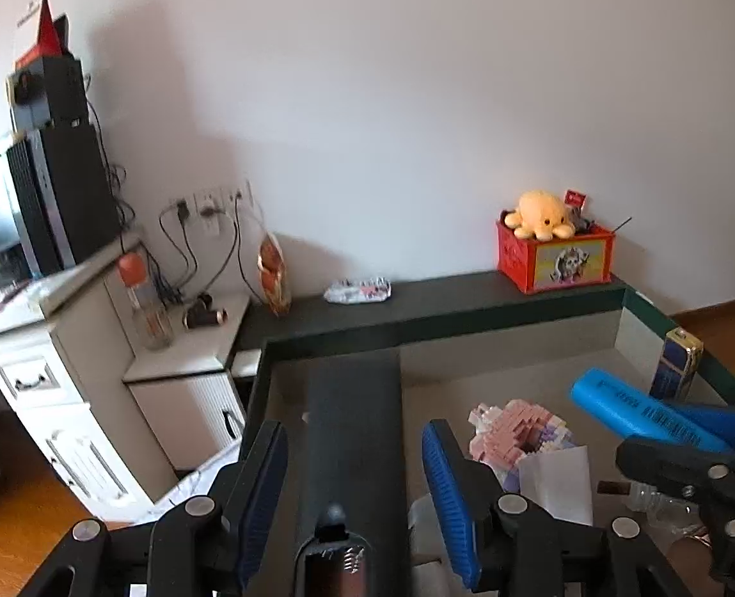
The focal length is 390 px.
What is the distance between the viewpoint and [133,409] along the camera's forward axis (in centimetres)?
87.4

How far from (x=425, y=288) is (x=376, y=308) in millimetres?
180

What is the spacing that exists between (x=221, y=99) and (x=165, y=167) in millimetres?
262

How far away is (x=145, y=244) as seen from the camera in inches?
42.79

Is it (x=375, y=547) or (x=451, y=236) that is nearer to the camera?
(x=375, y=547)

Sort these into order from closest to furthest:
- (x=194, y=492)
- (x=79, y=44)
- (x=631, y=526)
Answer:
(x=631, y=526) → (x=194, y=492) → (x=79, y=44)

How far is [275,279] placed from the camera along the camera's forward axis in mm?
1084

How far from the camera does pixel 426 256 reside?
121.8 centimetres

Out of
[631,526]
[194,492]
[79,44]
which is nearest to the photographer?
[631,526]

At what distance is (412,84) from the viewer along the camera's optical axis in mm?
1011

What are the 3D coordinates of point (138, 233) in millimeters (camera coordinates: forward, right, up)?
(1063, -703, 214)

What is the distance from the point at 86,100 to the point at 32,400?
0.83 m

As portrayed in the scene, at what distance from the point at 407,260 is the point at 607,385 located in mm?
1088

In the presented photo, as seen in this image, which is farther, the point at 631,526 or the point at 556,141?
the point at 556,141

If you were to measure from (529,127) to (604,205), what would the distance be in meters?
0.41

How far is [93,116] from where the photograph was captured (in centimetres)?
87.8

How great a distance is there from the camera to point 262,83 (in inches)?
38.04

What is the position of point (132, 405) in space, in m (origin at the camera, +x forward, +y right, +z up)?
(0.871, -0.615, -0.272)

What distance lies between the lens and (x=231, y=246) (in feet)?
3.70

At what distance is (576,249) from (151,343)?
1.21 meters

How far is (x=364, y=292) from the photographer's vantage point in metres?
1.15

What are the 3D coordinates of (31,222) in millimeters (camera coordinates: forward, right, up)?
(695, -817, 207)

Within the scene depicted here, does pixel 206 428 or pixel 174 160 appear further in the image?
pixel 174 160
